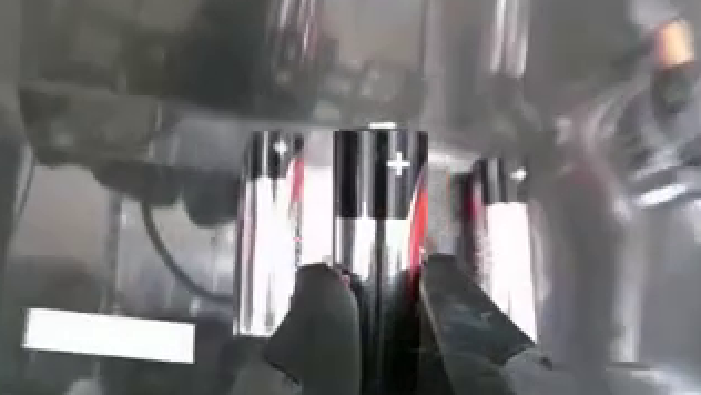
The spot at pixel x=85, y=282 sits 17.6 cm from the camera.
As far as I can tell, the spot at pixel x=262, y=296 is 17.6 cm from the camera.
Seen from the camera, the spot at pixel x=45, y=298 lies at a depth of 17.2 cm.
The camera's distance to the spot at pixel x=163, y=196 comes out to 18.6 cm.
